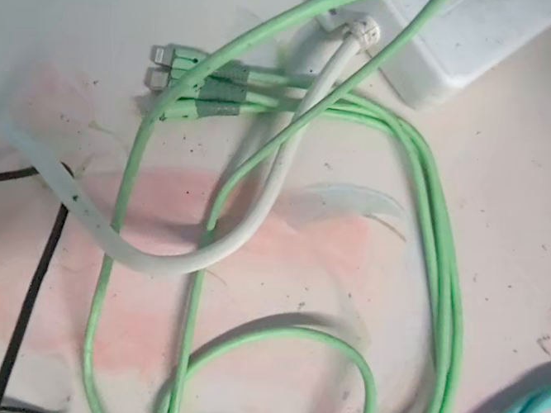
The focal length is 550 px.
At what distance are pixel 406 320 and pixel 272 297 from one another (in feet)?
0.174

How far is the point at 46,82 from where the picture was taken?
21.4cm

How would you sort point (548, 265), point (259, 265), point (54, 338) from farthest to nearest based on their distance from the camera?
point (548, 265)
point (259, 265)
point (54, 338)

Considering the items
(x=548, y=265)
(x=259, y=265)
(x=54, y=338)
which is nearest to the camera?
(x=54, y=338)

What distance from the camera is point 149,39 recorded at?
0.229m

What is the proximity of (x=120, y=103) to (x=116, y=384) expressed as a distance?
10.4cm

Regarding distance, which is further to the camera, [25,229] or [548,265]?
[548,265]

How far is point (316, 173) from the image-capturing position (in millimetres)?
236

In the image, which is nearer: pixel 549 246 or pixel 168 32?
pixel 168 32

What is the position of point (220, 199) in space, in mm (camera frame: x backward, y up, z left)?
(-220, 2, 24)

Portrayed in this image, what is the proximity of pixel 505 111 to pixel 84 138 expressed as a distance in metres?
0.176

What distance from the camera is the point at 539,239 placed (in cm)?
25.3

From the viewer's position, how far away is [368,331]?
229 mm

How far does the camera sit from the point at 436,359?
0.231m

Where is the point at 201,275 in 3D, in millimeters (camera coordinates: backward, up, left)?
(-213, -25, 30)

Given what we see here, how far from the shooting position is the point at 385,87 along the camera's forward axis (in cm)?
25.1

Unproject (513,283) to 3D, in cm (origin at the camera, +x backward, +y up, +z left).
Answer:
(-24.7, -2.9, -8.9)

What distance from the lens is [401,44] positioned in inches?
8.82

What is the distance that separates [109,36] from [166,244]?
0.281ft

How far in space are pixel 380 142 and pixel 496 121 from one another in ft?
0.166

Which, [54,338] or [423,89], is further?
[423,89]

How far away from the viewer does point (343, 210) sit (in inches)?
9.27

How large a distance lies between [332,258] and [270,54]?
0.084 metres
